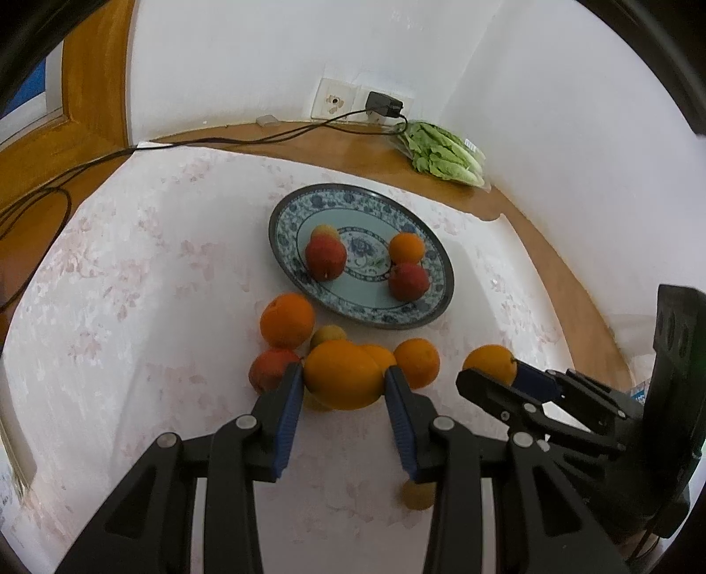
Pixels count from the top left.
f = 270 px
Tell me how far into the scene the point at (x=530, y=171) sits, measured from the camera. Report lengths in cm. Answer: It's roughly 48.8 cm from the lens.
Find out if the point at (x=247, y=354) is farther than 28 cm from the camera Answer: No
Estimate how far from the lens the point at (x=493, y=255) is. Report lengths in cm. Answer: 33.3 cm or so.
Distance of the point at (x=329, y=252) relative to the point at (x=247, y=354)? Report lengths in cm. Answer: About 9.0 cm.
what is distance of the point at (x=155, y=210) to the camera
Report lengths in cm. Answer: About 20.2 cm from the camera.
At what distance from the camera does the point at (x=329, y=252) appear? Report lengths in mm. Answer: Approximately 191 mm.
